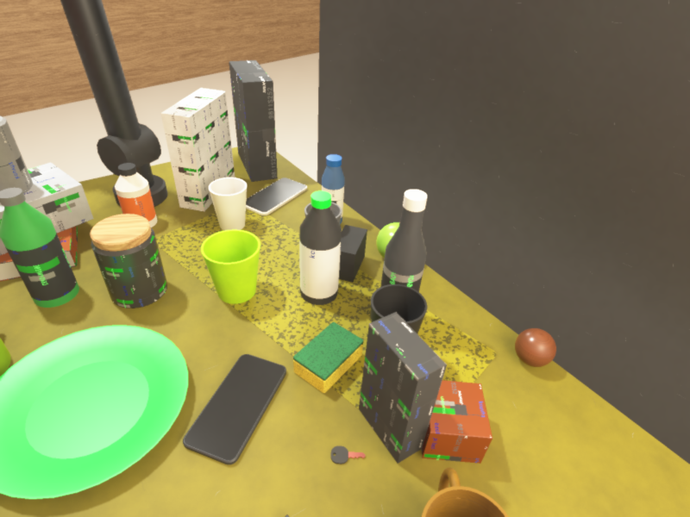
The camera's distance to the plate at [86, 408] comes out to 22.5 in.
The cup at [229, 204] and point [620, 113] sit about 26.4 in from each other.
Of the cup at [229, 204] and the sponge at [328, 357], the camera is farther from the cup.
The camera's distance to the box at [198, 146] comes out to 34.8 in.
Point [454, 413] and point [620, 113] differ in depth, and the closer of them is point [454, 413].
